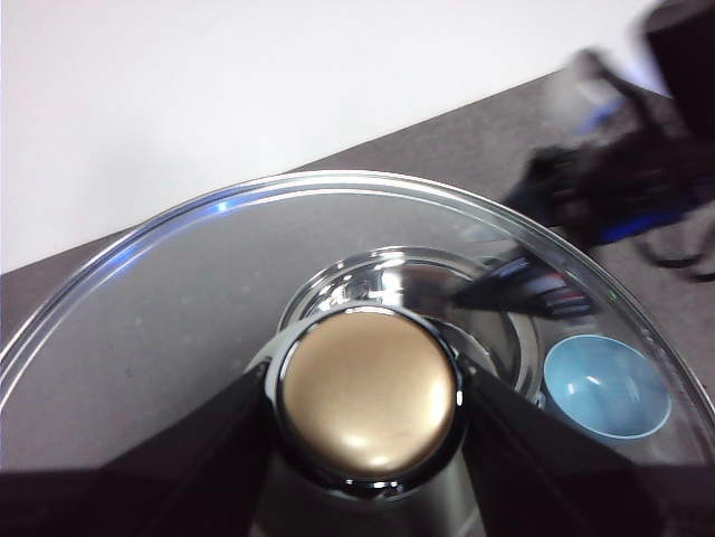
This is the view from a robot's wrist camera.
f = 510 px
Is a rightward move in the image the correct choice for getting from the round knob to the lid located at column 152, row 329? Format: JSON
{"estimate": "no"}
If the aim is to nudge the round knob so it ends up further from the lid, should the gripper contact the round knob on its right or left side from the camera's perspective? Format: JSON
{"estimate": "left"}
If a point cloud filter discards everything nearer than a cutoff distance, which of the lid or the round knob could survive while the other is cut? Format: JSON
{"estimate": "the lid"}
